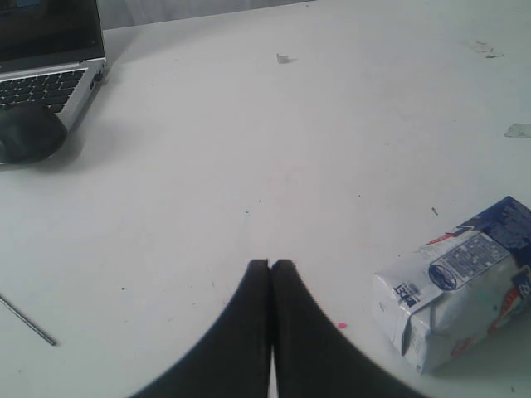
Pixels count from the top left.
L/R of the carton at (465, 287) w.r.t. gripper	right
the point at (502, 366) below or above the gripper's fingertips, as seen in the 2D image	below
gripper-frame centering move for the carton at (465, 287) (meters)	0.092 right, then 0.042 down
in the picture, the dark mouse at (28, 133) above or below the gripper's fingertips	above
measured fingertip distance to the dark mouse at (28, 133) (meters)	0.363
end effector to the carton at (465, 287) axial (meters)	0.061
